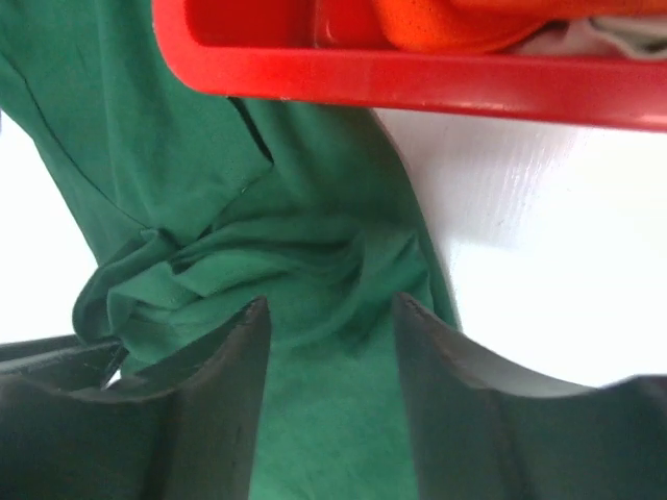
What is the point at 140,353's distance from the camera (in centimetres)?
24.5

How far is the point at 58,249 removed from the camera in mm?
328

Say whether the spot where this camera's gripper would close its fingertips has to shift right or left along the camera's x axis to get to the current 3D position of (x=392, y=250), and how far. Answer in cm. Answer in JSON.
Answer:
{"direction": "right", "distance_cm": 2.7}

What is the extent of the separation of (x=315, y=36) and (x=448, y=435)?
0.535 feet

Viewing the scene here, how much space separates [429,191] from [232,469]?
0.142 meters

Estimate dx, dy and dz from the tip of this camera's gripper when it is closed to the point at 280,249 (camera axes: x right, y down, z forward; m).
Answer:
(-0.024, -0.020, 0.044)

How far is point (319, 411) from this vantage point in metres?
0.217

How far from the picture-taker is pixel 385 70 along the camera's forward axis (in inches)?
4.17

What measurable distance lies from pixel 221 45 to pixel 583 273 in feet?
0.547

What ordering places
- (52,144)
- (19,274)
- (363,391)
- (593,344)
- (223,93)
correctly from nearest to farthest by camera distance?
(223,93)
(593,344)
(363,391)
(52,144)
(19,274)

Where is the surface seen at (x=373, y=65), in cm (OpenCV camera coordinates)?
(1.0, -5.0, 10.7)

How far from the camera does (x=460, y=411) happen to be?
0.224 ft

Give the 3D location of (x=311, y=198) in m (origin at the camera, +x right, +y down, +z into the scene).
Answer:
(-0.012, -0.028, 0.202)

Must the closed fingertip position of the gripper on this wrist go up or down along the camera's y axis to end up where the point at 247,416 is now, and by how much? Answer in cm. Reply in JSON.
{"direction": "down", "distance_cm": 2.5}

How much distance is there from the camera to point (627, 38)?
0.437 feet

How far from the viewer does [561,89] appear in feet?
0.303

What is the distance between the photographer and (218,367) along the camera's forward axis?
3.30 inches

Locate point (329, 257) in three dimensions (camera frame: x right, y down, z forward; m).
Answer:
(-0.002, 0.001, 0.195)

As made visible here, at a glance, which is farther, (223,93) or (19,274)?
(19,274)

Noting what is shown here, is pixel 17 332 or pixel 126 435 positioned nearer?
pixel 126 435

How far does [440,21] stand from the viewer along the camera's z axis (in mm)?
145

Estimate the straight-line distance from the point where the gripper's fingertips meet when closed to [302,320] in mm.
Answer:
58

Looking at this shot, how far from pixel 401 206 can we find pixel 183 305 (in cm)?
13.5

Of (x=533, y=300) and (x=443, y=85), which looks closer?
(x=443, y=85)

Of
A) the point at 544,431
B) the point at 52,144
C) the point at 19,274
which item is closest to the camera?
the point at 544,431

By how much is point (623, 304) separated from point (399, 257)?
0.095 metres

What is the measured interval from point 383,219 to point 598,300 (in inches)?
3.86
